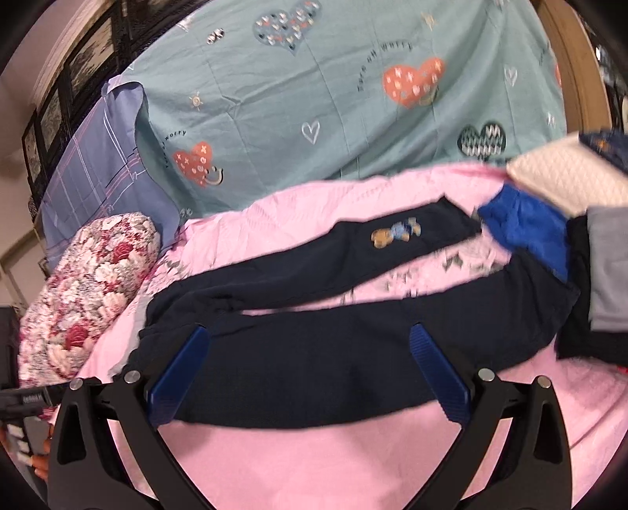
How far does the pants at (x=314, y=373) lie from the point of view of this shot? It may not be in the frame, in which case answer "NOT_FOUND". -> 9.1 in
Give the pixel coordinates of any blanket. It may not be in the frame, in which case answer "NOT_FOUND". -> (x=314, y=463)
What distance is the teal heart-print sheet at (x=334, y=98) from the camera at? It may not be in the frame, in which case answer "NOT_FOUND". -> 17.5 in
